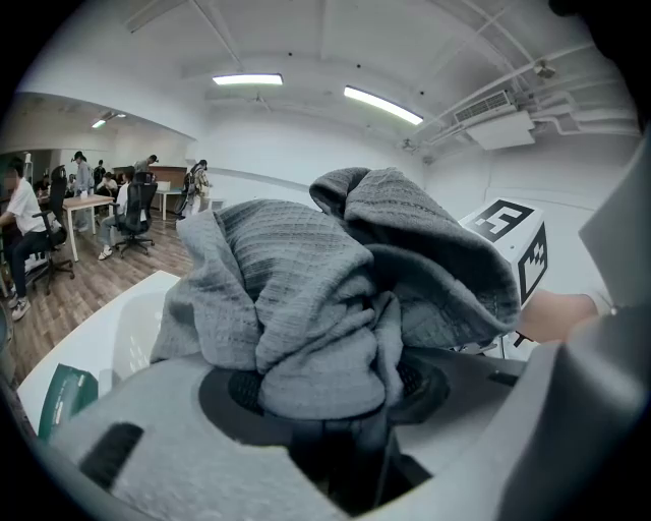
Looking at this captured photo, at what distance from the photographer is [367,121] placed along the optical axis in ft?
8.37

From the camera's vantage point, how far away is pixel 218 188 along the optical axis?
10.947ft

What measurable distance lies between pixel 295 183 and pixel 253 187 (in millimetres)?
1058

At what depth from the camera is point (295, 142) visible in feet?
9.87

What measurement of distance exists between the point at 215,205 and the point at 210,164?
1.09 meters

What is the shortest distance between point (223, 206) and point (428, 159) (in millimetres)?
5473

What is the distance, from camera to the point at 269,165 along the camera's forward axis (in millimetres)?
3174

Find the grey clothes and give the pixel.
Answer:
[306,294]

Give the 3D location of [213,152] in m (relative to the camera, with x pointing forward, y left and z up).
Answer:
(2.917, 2.840, 2.736)

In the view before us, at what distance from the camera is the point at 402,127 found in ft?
7.75

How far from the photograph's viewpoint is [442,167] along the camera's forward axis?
8.814 feet

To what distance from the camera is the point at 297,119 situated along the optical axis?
2.80 meters

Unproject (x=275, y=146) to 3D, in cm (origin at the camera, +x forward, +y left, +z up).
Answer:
(301.1, 115.2, 264.6)

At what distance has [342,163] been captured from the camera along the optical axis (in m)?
3.21

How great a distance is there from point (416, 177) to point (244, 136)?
440.0cm
